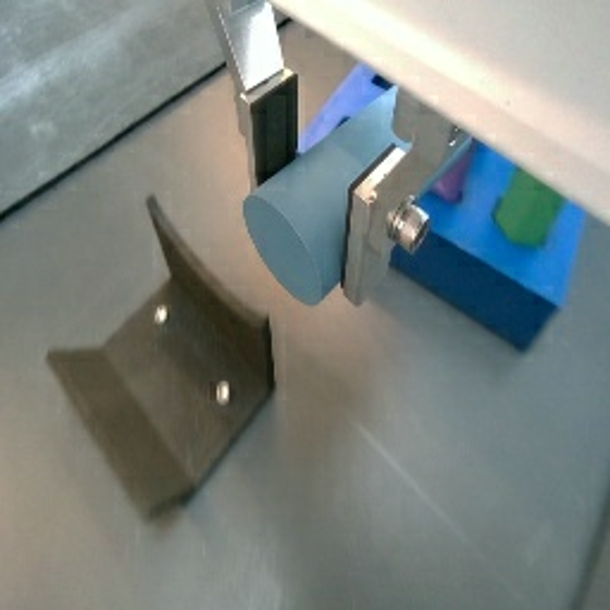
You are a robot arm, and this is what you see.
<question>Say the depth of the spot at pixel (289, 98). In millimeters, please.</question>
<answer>131</answer>
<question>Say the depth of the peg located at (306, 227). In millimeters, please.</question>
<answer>121</answer>
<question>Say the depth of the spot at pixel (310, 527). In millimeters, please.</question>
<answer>241</answer>
